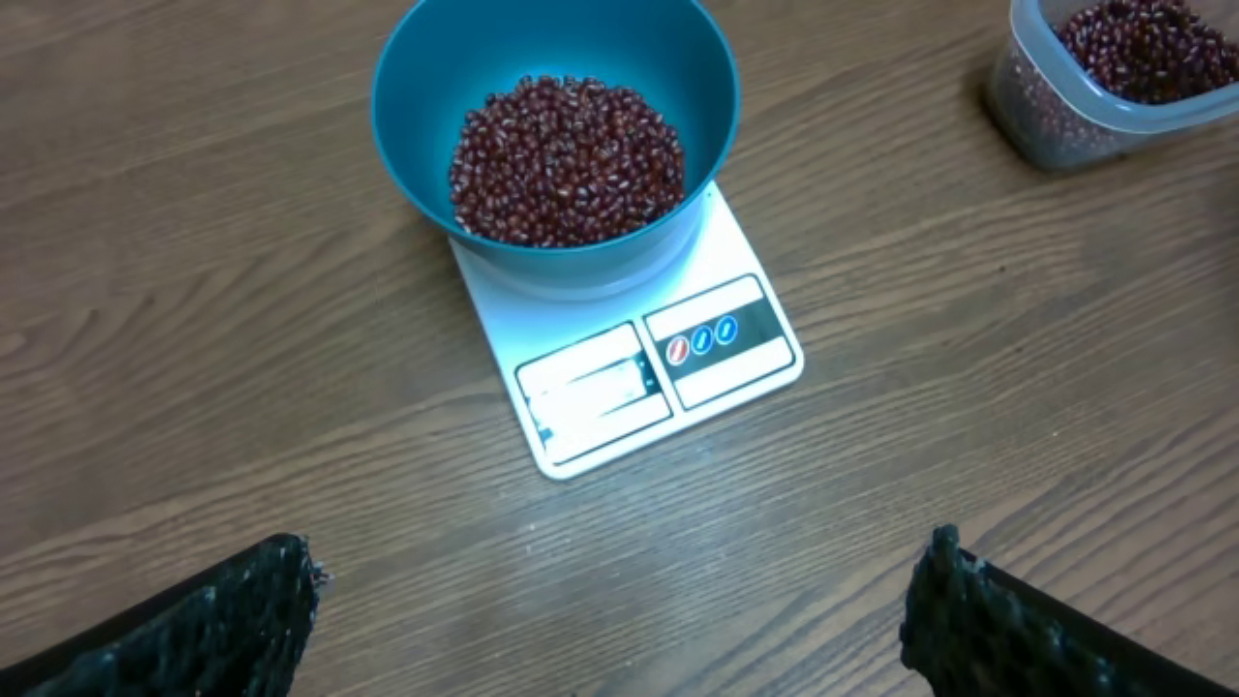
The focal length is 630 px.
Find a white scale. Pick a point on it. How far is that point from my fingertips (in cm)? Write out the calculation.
Where the fingertips would meet: at (614, 573), depth ~ 9.5 cm
White scale: at (643, 351), depth ~ 33.1 cm
Ahead = object depth - fingertip depth = 33.1 - 9.5 = 23.6 cm
Right of the fingertips ~ 1.3 cm
Down from the fingertips ~ -3.3 cm
Total distance = sqrt(ahead**2 + right**2 + down**2) = sqrt(23.6**2 + 1.3**2 + (-3.3)**2) = 23.9 cm
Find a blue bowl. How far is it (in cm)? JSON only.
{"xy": [647, 45], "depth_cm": 33.3}
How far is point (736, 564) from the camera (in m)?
0.32
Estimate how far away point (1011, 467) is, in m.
0.33
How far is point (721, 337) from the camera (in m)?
0.34
